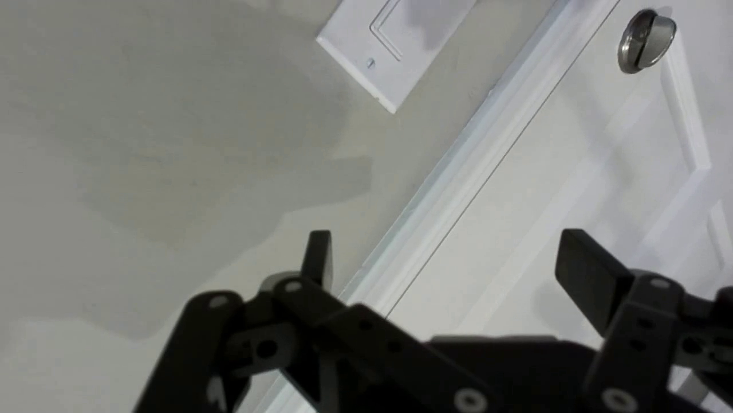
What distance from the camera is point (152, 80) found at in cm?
22.7

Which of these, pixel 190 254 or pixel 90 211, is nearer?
pixel 90 211

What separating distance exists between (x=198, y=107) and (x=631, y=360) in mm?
237

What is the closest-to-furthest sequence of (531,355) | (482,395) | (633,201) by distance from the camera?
(482,395), (531,355), (633,201)

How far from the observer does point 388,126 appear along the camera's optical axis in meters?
0.313

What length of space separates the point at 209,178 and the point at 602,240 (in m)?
0.514

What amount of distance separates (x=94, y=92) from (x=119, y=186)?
0.053 metres

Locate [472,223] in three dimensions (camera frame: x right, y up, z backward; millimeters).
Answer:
(101, -15, -413)

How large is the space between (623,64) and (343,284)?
0.364 metres

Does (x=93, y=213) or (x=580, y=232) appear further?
(x=93, y=213)

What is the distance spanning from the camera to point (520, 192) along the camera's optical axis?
1.420 ft

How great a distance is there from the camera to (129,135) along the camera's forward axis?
0.232 meters

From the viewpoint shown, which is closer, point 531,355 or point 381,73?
point 531,355

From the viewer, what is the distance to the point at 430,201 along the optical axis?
1.169 feet

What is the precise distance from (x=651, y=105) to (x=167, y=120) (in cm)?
52.5

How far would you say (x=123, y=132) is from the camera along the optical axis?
0.754 ft

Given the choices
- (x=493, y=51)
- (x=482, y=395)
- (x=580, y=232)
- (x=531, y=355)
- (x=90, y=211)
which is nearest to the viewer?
(x=482, y=395)

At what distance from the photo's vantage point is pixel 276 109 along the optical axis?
0.266 m

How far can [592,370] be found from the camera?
3.05 inches

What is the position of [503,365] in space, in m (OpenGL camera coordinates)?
(0.028, -0.033, -0.089)

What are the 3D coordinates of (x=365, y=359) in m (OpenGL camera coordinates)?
(-0.001, -0.030, -0.082)

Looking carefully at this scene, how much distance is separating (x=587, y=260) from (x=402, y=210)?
0.218 meters

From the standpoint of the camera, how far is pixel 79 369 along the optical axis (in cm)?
26.8
